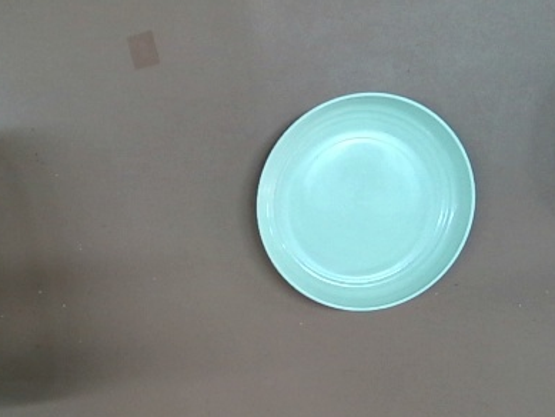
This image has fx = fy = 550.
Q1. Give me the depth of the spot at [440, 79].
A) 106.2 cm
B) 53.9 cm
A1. B

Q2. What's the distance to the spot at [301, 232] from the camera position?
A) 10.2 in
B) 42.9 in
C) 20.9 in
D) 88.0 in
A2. C

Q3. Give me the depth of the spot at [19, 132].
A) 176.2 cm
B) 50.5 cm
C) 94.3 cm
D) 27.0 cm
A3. B

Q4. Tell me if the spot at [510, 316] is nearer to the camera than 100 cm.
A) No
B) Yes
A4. B

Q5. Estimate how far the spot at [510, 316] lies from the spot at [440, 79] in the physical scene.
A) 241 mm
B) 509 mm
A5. A

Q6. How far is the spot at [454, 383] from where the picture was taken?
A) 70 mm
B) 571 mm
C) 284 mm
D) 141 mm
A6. B

